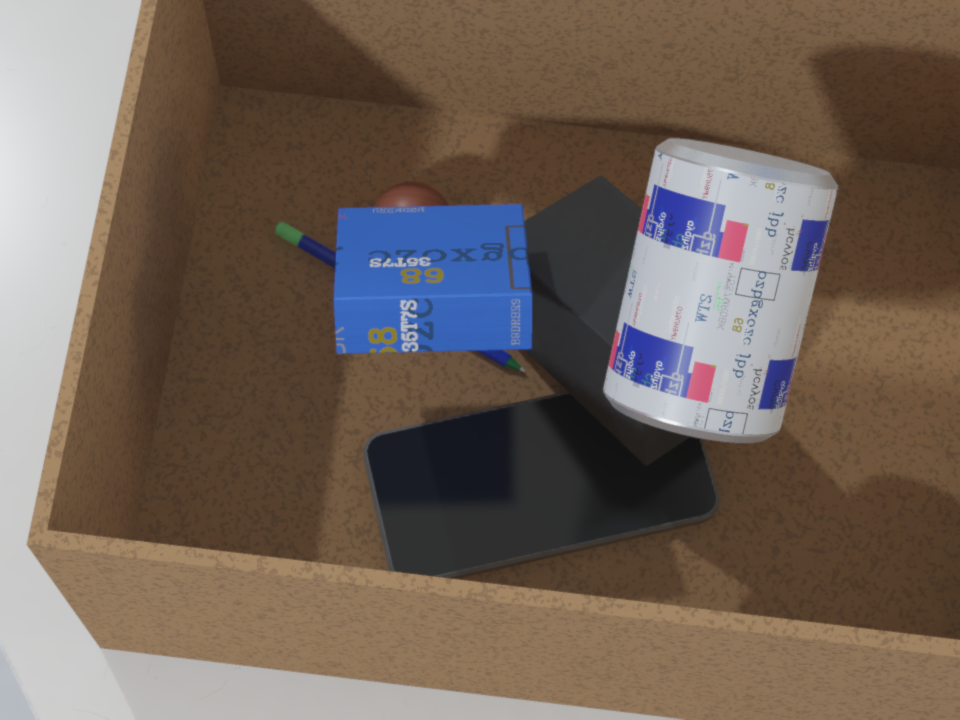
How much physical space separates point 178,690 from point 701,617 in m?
0.28

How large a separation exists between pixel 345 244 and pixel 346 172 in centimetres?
14.9

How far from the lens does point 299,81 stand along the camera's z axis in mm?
992

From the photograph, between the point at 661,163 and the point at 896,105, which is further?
the point at 896,105

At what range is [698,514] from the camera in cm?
91.8

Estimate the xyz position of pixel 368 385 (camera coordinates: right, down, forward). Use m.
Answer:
(-0.053, 0.012, 0.947)

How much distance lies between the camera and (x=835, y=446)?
36.99 inches

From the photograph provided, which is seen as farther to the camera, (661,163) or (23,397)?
(23,397)

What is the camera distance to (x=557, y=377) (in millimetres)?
925

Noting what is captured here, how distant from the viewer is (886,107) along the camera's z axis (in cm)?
94.6

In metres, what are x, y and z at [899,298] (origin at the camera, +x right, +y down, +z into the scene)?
(0.206, -0.030, 0.968)

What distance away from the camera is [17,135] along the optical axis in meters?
1.00

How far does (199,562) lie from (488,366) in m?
0.25

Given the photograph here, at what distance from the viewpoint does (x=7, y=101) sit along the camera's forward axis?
100.4 centimetres

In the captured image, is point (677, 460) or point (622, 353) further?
point (677, 460)

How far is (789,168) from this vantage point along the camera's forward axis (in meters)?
0.77

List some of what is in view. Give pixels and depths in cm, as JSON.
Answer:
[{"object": "can", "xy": [718, 290], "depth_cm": 76.5}]

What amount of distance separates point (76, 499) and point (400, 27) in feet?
0.93
